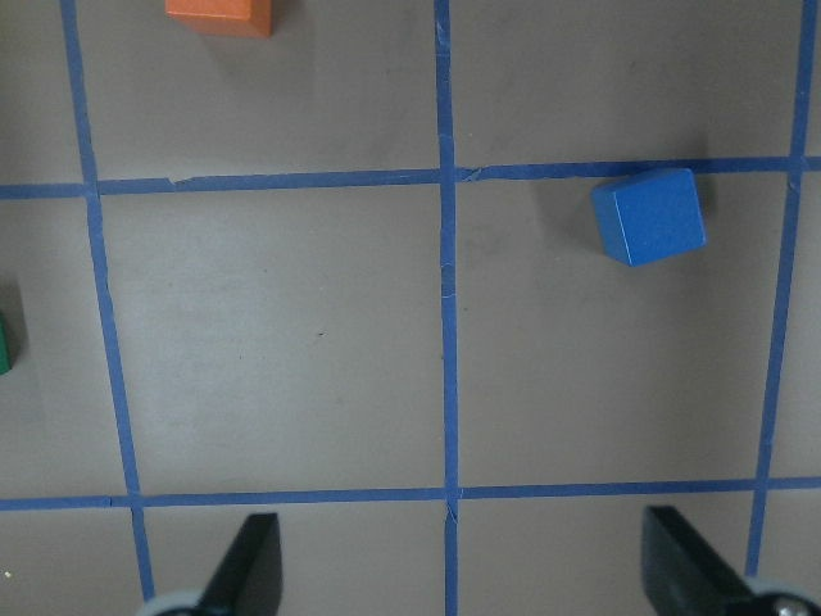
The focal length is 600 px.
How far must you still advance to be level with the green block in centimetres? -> 27.1
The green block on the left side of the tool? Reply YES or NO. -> YES.
